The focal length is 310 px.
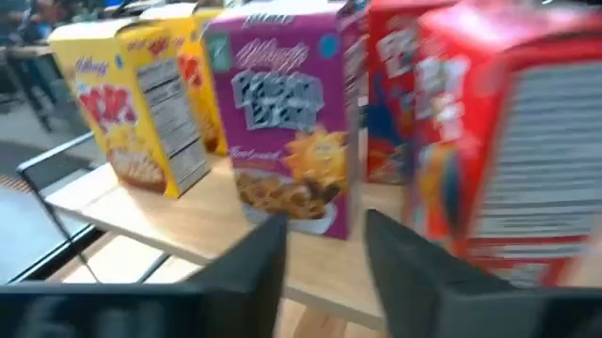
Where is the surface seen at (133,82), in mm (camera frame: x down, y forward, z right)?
(-59, 198, -111)

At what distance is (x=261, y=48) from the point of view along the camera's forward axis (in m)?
0.15

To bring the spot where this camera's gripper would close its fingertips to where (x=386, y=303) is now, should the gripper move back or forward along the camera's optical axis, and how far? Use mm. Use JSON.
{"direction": "back", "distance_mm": 23}

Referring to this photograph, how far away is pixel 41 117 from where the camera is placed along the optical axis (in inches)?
133.77

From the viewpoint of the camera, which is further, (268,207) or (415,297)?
(268,207)

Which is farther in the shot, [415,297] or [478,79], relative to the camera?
[478,79]

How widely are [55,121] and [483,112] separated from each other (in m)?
4.52

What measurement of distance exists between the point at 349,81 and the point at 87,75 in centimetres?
18.8

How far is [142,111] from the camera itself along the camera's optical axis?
0.21 meters

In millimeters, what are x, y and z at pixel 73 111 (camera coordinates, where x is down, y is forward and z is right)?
(-619, 3090, -2347)

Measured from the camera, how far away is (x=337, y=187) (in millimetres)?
172

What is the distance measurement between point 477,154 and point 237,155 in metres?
0.13

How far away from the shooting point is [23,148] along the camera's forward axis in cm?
294.6

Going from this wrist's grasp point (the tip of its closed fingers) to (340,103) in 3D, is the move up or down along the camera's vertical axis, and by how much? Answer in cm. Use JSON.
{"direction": "up", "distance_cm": 5.2}

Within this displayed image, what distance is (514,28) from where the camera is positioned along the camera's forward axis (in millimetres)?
89

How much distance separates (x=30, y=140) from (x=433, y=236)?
13.522 ft

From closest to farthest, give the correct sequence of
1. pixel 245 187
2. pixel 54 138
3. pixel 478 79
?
1. pixel 478 79
2. pixel 245 187
3. pixel 54 138

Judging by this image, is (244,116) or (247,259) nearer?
(247,259)

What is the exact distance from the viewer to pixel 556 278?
11.5 centimetres

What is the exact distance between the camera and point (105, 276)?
38.3 cm

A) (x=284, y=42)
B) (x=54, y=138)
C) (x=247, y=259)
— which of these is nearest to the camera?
(x=247, y=259)

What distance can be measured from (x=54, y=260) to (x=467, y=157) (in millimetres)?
478

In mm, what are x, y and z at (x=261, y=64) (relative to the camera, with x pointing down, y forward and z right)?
(-53, 151, -21)

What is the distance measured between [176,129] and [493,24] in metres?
0.21

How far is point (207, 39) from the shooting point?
0.15 meters

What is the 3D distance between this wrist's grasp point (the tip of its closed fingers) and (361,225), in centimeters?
9.9

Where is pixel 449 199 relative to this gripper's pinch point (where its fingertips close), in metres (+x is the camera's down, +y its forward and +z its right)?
(-0.008, 0.010, 0.047)
